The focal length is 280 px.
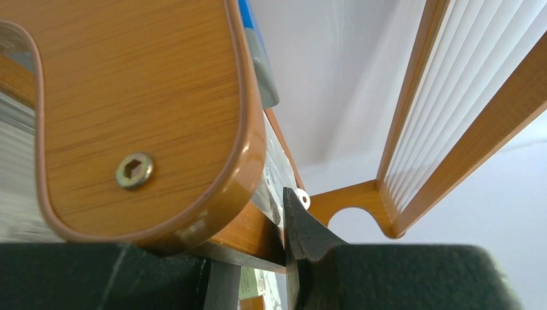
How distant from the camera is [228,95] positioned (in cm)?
6.1

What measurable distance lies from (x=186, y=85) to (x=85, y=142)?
25mm

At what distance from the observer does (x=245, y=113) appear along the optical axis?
59 millimetres

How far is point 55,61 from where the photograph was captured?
0.069 meters

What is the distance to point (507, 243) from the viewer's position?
68.3 centimetres

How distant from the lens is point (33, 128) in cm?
19.6

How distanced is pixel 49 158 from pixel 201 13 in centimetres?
4.9

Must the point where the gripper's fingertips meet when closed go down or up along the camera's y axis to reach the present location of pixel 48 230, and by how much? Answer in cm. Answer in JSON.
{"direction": "down", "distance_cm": 3.0}

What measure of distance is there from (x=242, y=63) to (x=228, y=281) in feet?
0.203

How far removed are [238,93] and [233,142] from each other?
12 millimetres

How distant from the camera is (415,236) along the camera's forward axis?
29.85 inches

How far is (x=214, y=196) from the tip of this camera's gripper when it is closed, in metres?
0.097

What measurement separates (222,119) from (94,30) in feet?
0.151

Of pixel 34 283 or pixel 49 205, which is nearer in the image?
pixel 34 283

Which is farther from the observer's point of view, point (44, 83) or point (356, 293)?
point (44, 83)

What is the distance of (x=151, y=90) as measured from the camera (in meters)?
0.064

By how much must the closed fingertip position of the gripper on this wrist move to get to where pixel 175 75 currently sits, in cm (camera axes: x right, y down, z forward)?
(-1.6, -3.8, -8.4)

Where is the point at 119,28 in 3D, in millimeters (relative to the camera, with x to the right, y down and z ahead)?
(-41, -34, 72)

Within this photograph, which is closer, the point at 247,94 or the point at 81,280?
the point at 81,280

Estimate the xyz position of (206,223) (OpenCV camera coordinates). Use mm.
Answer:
(-13, 12, 53)

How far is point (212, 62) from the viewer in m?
0.065

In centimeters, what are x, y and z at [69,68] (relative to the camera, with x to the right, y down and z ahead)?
(-5.1, -2.2, 6.8)

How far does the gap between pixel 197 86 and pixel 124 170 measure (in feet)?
0.078

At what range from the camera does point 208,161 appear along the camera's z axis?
0.182 feet

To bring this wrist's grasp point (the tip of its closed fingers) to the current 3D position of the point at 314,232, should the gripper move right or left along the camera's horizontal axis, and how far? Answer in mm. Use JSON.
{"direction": "right", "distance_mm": 19}
